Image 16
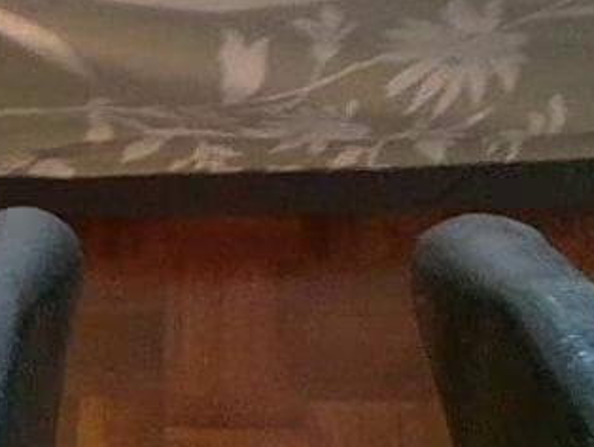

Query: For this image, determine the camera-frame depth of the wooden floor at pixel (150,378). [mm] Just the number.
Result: 688
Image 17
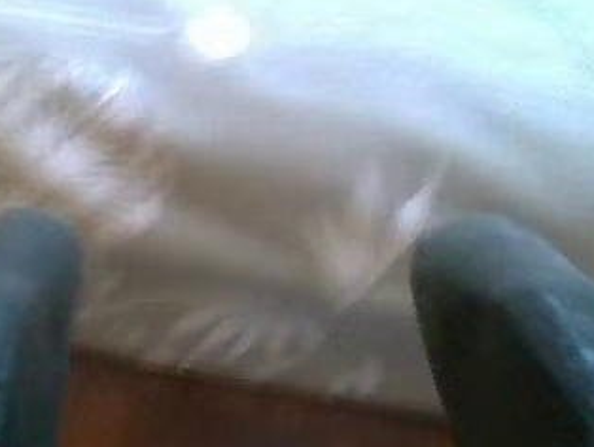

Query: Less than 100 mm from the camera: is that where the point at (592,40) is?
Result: no
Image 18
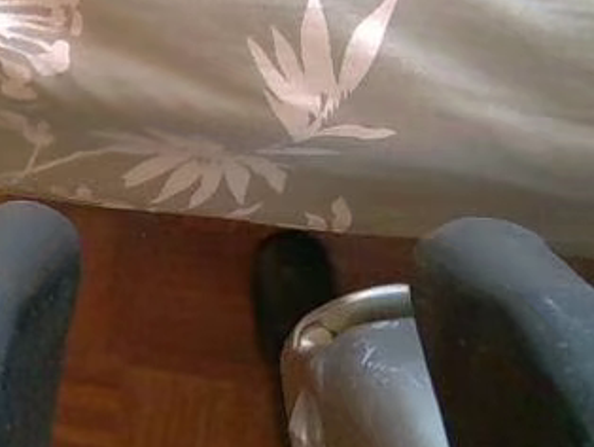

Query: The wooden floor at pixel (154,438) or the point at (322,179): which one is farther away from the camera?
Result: wooden floor at pixel (154,438)
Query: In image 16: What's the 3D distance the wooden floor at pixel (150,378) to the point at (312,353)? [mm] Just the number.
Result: 151
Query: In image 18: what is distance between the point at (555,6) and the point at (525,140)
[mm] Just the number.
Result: 45
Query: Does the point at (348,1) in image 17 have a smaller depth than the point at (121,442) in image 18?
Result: yes
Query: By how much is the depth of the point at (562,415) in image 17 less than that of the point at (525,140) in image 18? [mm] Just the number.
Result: 187
